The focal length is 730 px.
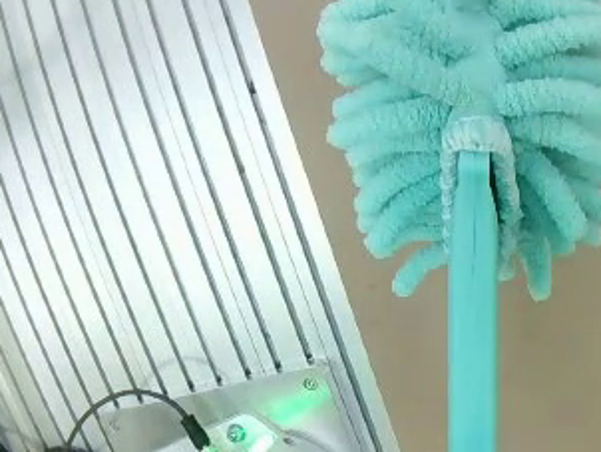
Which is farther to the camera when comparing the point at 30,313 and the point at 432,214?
the point at 30,313

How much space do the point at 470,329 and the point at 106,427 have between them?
631 millimetres

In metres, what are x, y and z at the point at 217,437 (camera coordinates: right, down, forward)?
(-0.076, 0.184, 0.622)

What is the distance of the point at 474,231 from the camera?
13.1 centimetres

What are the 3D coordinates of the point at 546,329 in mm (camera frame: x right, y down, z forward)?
(129, 53, 363)

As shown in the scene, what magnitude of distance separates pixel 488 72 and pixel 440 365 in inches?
11.02

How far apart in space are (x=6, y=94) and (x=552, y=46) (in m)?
0.58

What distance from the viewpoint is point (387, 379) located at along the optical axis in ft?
1.34

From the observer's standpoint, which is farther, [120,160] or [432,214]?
[120,160]

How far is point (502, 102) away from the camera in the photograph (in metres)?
0.14

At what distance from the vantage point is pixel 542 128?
137 mm

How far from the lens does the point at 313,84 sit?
0.38m

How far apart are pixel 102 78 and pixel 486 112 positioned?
50.2 cm

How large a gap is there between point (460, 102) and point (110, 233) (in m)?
0.53

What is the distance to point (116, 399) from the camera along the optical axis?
67.5 cm

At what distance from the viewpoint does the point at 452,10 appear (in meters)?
0.14

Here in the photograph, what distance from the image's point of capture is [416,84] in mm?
140

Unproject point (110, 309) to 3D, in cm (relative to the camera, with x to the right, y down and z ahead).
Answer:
(-17.4, 7.2, 64.4)

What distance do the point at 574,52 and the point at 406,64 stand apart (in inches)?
1.39

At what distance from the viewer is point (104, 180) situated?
2.005 feet

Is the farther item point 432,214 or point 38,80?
point 38,80
